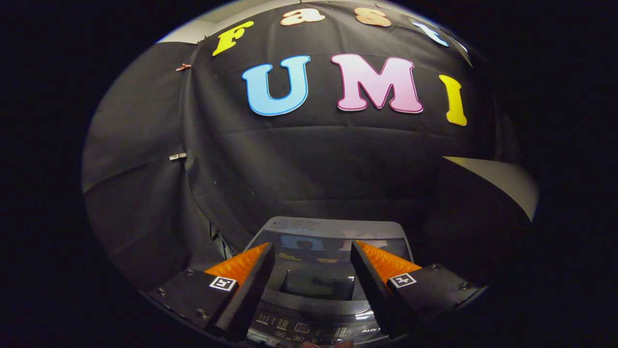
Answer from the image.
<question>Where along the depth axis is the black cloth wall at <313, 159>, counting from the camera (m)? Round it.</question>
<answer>approximately 0.43m</answer>
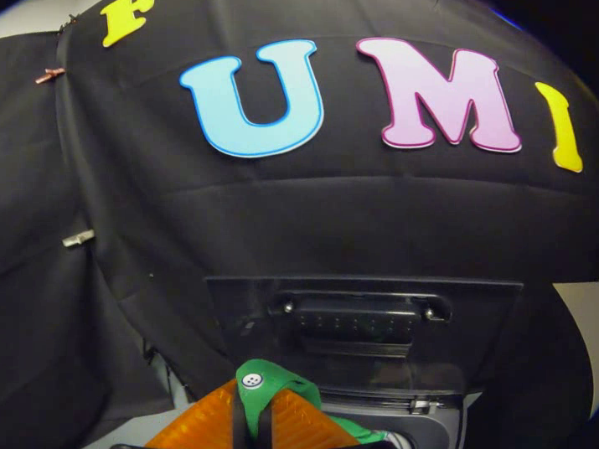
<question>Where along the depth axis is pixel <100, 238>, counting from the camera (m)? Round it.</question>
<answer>approximately 0.75m</answer>
